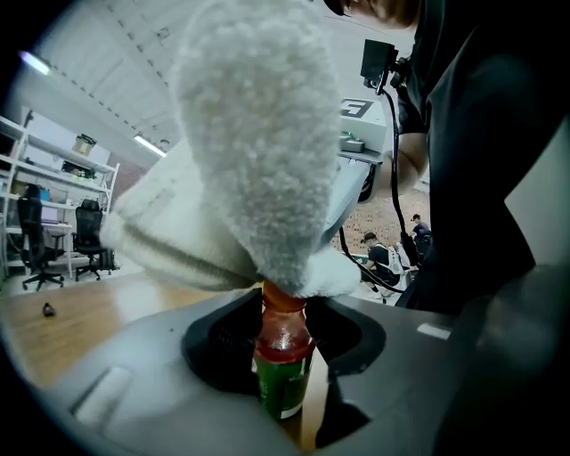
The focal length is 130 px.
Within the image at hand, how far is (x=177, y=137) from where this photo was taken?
2.26m

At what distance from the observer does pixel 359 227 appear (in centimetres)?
307.2

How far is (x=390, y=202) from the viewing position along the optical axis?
3202mm

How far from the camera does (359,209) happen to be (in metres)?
3.18

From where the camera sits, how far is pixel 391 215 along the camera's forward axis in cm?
309.2

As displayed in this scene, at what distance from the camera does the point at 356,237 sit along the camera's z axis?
3025 mm

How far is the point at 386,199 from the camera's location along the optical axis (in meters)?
3.23

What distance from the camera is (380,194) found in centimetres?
326.8
